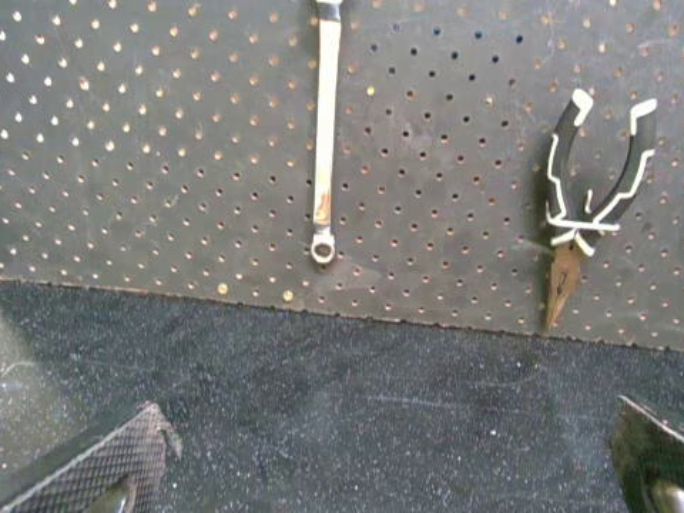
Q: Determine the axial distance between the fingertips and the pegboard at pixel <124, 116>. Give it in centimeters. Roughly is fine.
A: 25
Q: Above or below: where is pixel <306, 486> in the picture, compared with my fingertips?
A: Below
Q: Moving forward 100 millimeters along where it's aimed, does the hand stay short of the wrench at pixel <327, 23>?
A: Yep
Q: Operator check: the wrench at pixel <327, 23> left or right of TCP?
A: left
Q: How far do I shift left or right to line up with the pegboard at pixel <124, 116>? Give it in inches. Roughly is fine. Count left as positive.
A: +8
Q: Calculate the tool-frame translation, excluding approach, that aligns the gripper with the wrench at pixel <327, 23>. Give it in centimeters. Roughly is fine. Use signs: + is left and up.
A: (+5, +8)
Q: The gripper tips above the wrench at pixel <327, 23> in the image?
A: Nope
